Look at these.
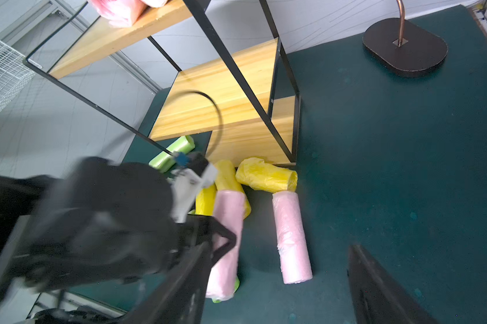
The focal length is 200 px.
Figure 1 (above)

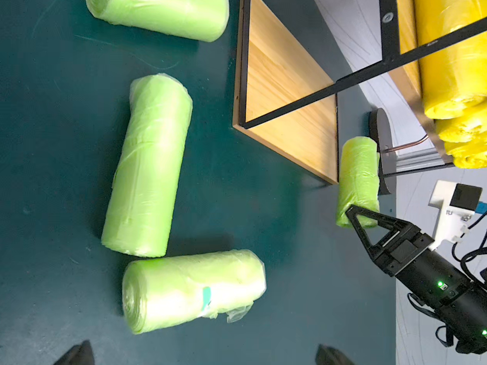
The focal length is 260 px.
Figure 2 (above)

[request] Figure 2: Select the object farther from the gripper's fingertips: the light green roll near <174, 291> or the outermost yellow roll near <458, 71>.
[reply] outermost yellow roll
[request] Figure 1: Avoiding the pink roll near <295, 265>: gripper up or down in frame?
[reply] up
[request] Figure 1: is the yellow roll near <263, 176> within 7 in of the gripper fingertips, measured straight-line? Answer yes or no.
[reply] No.
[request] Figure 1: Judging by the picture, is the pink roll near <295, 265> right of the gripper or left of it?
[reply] right
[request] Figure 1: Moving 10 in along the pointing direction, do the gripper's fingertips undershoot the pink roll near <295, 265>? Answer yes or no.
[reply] No.
